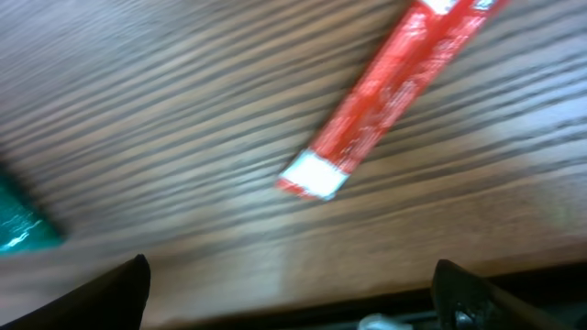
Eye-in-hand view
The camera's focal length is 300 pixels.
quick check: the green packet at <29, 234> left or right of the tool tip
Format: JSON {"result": "left"}
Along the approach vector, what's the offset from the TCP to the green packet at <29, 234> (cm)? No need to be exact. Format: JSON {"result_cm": 10}
